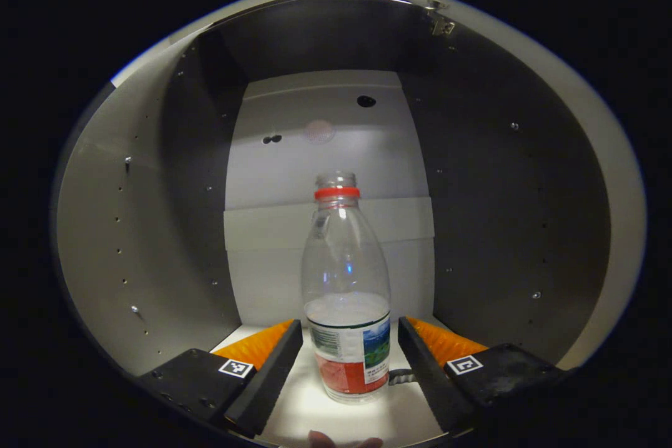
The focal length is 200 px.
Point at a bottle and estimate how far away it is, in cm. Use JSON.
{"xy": [346, 292], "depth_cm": 11.0}
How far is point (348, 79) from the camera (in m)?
0.33
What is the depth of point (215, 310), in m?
0.23
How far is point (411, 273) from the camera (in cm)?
29.2
